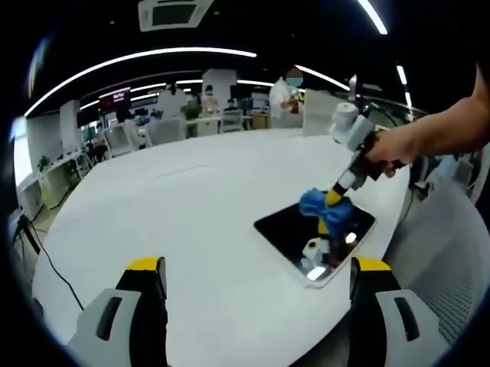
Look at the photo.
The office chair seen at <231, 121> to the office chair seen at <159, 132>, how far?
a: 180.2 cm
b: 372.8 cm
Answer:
a
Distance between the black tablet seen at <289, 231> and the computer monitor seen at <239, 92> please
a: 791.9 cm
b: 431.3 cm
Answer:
b
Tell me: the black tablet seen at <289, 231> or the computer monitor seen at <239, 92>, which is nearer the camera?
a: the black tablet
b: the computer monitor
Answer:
a
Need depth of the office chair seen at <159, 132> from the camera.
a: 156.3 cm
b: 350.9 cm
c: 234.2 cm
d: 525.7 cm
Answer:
a
